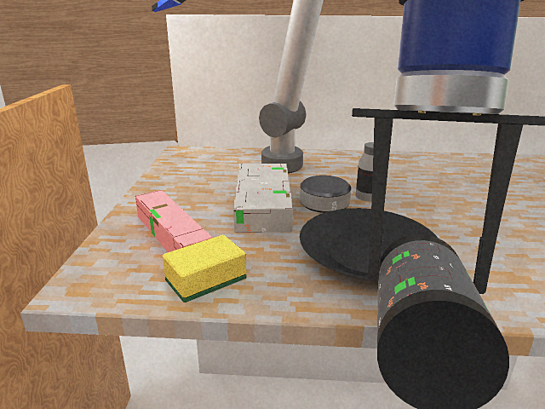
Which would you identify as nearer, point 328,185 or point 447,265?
point 447,265

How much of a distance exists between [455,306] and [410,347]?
0.033 meters

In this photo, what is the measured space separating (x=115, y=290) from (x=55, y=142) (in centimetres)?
54.4

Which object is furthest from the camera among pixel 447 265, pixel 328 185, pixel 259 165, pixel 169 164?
pixel 169 164

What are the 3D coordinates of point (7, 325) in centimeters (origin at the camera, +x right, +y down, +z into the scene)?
(-48.1, 21.9, 79.1)

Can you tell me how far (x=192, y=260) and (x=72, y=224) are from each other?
62.0cm

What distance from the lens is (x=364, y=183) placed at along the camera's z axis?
2.428 ft

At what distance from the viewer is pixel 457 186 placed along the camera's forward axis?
31.95 inches

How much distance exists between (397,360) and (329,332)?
9.37 inches

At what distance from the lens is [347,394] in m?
1.427

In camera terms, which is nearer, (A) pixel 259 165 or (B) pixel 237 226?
(B) pixel 237 226

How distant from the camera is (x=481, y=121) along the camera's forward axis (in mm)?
292

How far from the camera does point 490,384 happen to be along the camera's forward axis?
231 millimetres

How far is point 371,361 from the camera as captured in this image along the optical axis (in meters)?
1.430

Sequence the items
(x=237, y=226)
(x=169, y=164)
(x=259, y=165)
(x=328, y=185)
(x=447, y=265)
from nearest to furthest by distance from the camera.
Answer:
1. (x=447, y=265)
2. (x=237, y=226)
3. (x=328, y=185)
4. (x=259, y=165)
5. (x=169, y=164)

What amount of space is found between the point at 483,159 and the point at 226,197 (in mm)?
571

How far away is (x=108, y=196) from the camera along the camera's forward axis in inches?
110.09

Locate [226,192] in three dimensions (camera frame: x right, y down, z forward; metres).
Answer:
(-0.082, -0.022, 0.782)

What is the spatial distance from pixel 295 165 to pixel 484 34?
61.0cm

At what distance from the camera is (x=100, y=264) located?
573mm

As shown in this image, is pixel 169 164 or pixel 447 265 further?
pixel 169 164

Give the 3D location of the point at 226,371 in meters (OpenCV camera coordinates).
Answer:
(-0.156, 0.572, 1.492)

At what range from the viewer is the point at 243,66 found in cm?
104.7
